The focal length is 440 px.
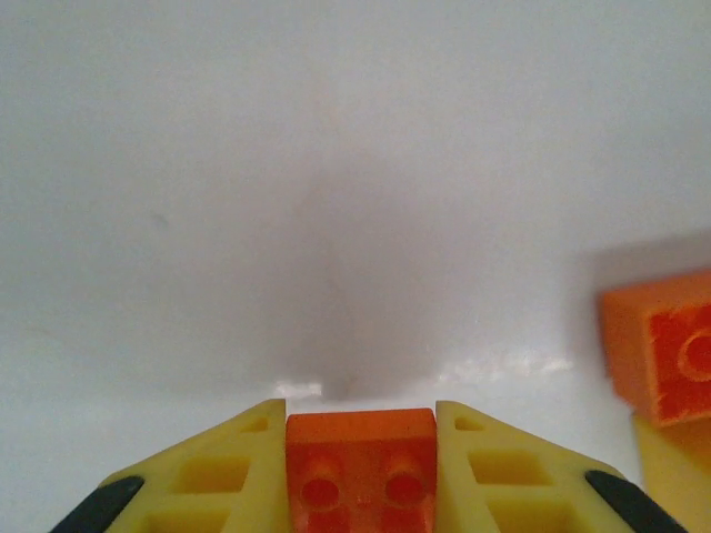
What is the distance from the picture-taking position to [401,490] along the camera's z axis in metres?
0.076

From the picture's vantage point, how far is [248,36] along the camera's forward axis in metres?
0.117

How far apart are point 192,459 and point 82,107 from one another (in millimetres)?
103

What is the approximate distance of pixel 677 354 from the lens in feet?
0.363

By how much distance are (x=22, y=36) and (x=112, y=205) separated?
5.0cm

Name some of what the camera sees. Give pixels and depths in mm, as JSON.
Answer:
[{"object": "orange-red brick", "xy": [361, 472], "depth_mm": 77}, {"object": "matte white counter", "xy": [333, 167], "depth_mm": 122}]

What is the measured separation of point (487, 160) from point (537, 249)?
0.097 ft

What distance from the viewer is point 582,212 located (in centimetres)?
12.5

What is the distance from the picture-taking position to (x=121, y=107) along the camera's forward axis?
120 millimetres

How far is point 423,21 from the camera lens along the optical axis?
116mm

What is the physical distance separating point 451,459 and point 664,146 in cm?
11.1

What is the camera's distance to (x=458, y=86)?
0.391 feet

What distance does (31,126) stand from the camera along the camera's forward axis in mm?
120

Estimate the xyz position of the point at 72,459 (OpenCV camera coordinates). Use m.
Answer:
(-0.089, 0.061, 0.136)

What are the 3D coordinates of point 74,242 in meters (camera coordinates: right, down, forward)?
(-0.081, -0.007, 0.125)
